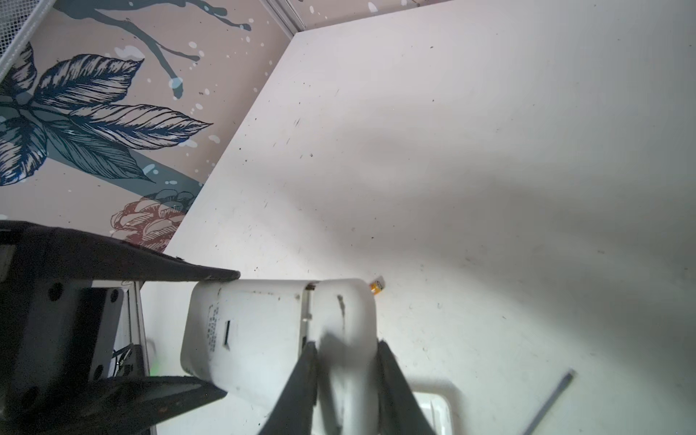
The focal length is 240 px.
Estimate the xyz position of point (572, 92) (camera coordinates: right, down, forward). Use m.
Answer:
(0.185, -0.093, 0.199)

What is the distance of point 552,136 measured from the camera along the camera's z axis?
7.72 inches

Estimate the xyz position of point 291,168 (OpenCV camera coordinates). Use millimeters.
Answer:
(-90, -68, 398)

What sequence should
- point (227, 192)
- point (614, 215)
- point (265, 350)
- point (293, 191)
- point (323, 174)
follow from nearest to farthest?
point (265, 350) < point (614, 215) < point (323, 174) < point (293, 191) < point (227, 192)

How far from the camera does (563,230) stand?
0.559ft

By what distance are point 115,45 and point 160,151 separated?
0.20 meters

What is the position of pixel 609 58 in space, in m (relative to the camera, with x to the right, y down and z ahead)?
(0.208, -0.115, 0.193)

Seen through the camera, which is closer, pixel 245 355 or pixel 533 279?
pixel 245 355

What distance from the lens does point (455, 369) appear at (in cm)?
17.7

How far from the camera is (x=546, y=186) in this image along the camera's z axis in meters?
0.19

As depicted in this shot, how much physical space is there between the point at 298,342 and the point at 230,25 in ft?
2.33

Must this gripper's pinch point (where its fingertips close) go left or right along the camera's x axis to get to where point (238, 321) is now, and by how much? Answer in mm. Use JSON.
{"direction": "left", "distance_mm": 55}

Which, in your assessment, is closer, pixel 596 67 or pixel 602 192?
pixel 602 192

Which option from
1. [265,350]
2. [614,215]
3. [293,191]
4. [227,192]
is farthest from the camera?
[227,192]

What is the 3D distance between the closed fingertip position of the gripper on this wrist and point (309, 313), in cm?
2.0

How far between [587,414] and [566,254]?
0.09m

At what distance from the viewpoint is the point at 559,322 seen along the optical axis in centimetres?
15.5

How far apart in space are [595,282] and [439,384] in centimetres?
12.0

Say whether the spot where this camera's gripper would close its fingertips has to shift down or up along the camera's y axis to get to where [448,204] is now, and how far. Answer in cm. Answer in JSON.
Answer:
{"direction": "up", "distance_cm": 5.8}

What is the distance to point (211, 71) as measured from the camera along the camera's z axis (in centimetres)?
58.2

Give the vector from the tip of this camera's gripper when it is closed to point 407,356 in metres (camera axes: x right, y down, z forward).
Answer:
(0.050, 0.058, 0.104)

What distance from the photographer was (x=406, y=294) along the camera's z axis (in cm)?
21.6

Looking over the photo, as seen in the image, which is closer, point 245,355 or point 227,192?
point 245,355

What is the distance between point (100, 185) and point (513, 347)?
754 mm

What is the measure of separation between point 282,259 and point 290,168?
0.482 feet

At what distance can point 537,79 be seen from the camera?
22.0cm

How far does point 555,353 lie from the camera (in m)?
0.15
